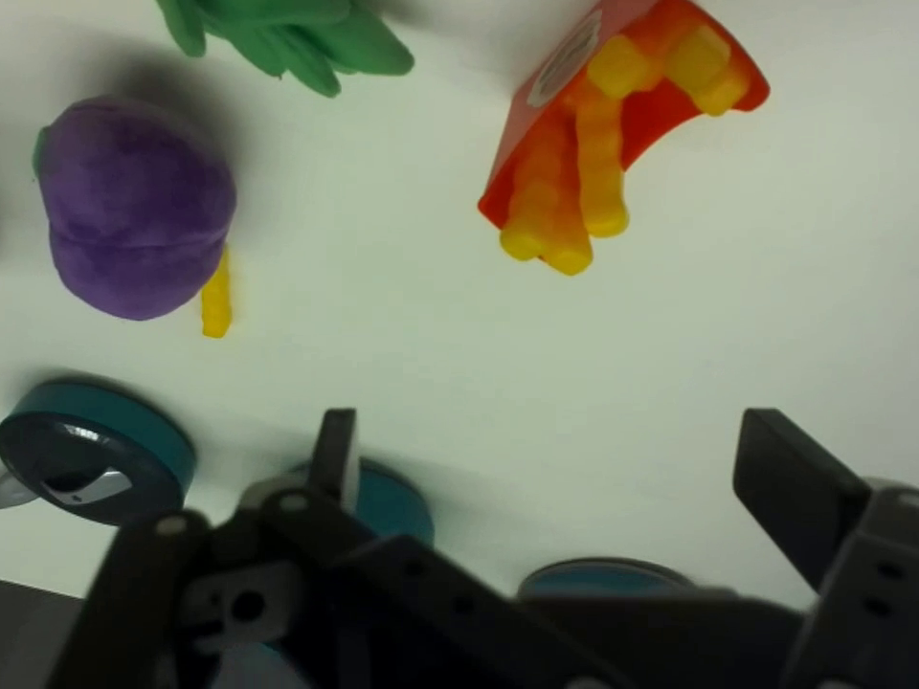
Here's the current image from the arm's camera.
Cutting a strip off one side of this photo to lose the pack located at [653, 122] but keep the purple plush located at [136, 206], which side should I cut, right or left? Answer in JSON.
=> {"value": "right"}
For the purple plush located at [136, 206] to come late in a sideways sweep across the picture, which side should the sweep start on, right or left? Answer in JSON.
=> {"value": "right"}
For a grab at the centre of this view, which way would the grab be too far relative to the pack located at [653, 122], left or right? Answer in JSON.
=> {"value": "left"}
